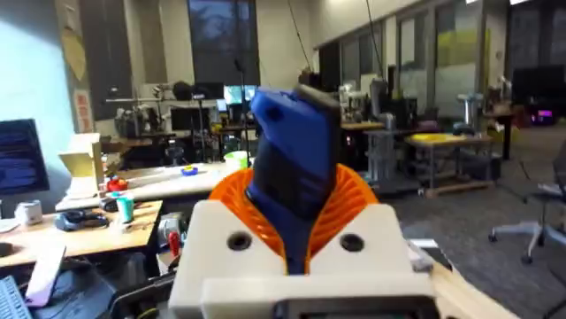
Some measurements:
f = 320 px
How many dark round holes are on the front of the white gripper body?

Two.

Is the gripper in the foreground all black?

No, it has white and orange parts.

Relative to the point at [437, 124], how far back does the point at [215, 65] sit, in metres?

about 1.76 m

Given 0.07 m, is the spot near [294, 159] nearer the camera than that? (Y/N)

N

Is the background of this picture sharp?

No, the background looks rather soft and blurry.

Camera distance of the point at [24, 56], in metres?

about 2.66 m

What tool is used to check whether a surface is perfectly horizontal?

A spirit level.

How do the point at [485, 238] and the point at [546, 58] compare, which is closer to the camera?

the point at [485, 238]

